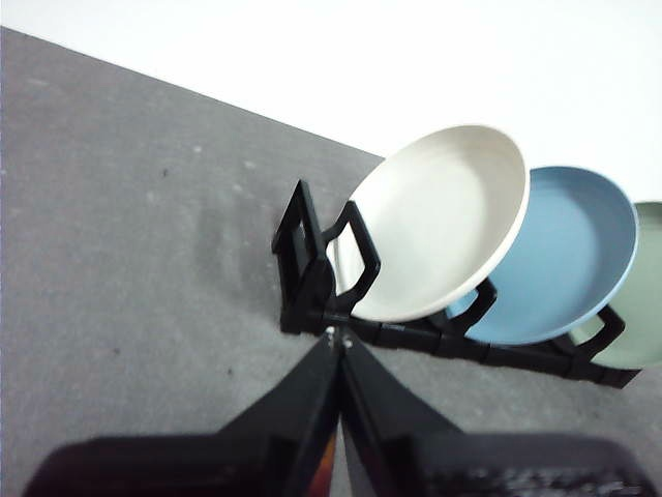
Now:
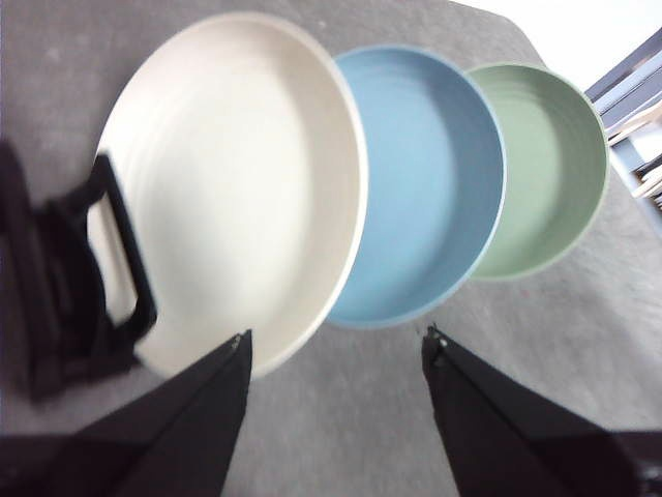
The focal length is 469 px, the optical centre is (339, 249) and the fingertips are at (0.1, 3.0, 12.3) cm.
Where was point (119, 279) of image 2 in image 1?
[349, 271]
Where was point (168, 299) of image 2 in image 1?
[377, 289]
